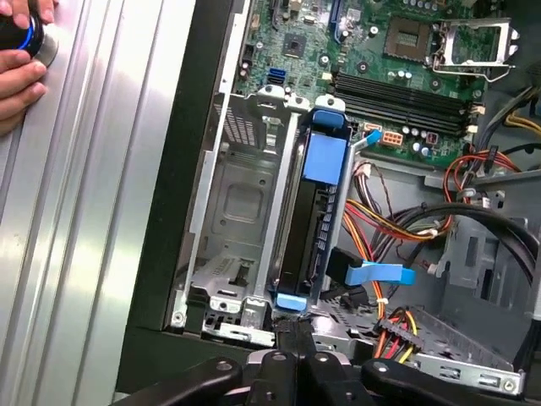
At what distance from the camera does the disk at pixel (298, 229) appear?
19.7 centimeters
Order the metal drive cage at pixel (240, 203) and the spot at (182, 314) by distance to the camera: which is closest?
The spot at (182, 314)
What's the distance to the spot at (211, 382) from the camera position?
9.8 centimeters
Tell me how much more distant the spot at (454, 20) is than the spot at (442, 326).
6.1 centimeters
